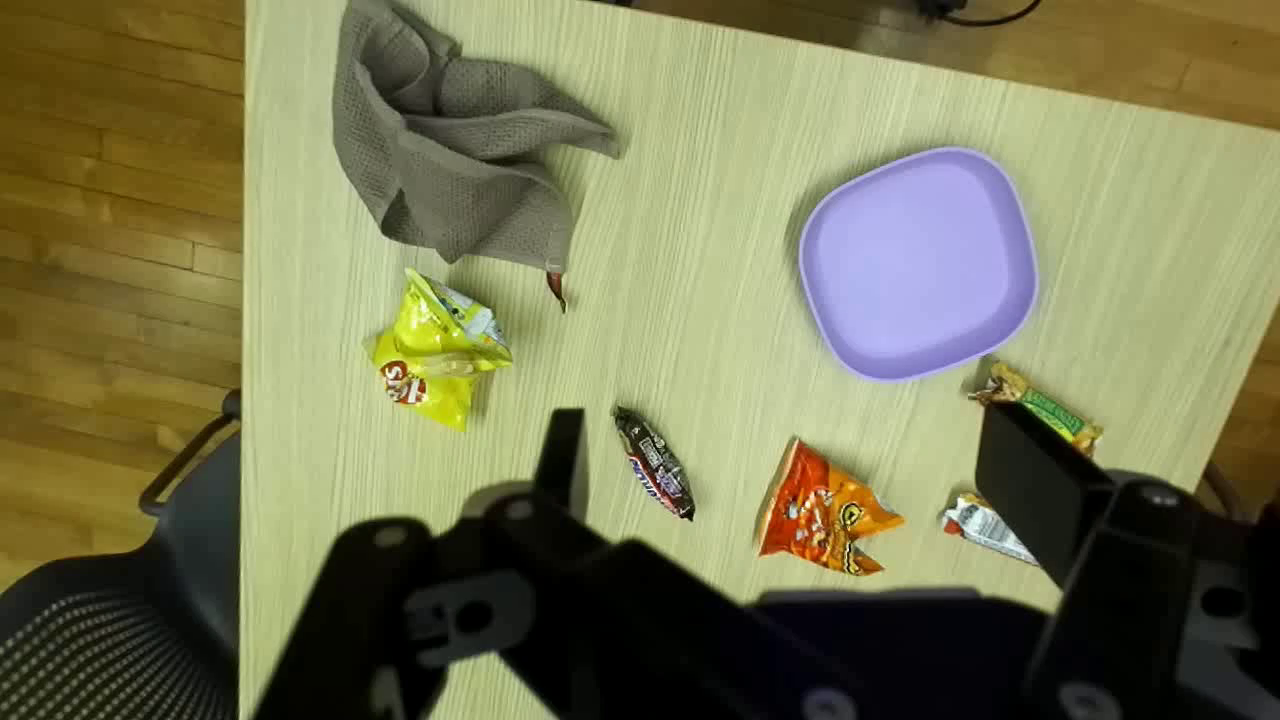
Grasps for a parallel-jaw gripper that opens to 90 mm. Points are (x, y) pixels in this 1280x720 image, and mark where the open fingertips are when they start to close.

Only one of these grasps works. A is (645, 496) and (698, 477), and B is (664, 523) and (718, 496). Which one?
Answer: A

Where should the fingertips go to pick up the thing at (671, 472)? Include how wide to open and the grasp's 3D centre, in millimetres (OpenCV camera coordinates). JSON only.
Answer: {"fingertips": [[630, 471], [679, 446]], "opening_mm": 55, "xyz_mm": [8, 103, 701]}

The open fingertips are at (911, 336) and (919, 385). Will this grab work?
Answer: Yes

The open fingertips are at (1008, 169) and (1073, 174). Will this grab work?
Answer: No

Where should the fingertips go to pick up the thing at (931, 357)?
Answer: [[992, 235], [1032, 221]]

